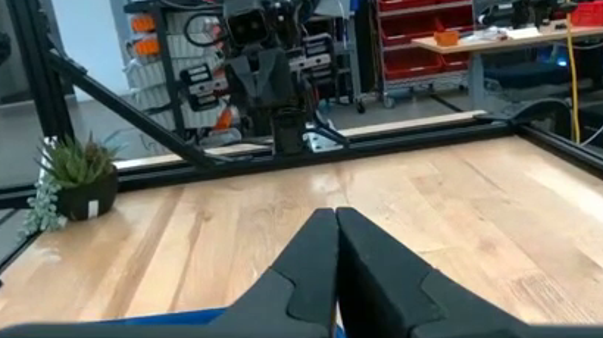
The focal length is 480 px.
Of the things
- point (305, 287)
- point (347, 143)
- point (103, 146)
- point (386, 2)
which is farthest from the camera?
point (386, 2)

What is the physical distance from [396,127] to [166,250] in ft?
1.57

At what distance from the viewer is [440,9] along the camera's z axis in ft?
14.50

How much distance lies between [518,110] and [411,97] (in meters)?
4.24

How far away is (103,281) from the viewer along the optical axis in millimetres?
498

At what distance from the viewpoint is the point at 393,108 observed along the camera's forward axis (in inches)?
176.58

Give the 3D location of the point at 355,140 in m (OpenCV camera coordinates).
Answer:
(0.091, -0.050, 0.811)

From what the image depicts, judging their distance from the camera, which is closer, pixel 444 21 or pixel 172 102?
pixel 172 102

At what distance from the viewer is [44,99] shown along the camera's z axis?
69.4 cm

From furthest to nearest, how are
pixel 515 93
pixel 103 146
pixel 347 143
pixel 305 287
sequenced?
pixel 515 93 → pixel 347 143 → pixel 103 146 → pixel 305 287

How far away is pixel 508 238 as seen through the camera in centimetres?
47.6

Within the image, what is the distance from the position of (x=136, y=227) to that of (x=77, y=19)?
16.887 feet

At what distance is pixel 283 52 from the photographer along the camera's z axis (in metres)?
0.53

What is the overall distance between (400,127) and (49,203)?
1.885 ft

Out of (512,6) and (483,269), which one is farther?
(512,6)

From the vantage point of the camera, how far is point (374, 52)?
4.61m

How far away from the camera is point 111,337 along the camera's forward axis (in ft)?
0.12

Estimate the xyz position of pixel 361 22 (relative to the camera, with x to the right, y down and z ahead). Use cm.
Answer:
(57.9, -142.9, 458.8)

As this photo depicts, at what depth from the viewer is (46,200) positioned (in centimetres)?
64.3

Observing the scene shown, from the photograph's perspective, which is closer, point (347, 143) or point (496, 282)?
point (496, 282)

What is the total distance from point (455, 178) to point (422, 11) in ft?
13.69

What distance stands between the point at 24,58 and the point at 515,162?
0.71 m

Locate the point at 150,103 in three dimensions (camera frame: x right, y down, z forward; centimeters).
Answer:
(-90.1, -39.2, 279.7)
